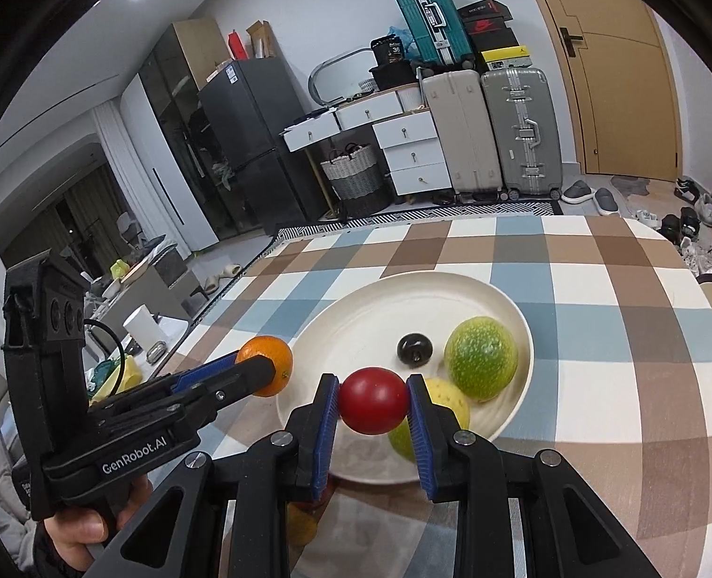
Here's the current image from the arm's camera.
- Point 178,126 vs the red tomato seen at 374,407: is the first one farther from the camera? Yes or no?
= Yes
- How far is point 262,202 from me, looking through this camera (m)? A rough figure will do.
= 2.49
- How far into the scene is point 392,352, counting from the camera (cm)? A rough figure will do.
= 26
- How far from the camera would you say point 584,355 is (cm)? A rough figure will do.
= 18
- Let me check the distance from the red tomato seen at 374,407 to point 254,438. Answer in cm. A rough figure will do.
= 19
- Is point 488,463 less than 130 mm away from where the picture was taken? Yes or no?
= Yes
